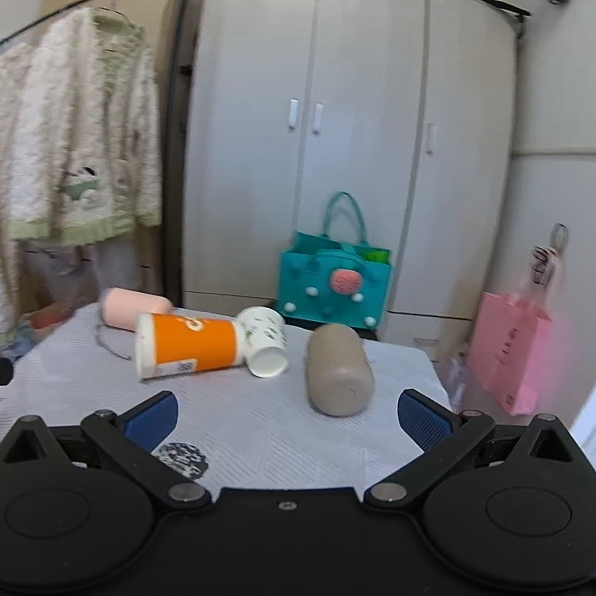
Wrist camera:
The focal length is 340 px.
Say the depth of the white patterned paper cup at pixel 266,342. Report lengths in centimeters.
43.6
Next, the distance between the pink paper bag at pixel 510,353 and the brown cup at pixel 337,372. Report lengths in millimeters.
702
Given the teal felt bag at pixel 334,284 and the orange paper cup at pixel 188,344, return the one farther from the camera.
teal felt bag
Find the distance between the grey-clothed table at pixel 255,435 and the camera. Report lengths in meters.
0.355
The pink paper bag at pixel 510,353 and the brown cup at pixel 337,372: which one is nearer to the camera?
brown cup
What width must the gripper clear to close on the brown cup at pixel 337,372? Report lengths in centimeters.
7.8
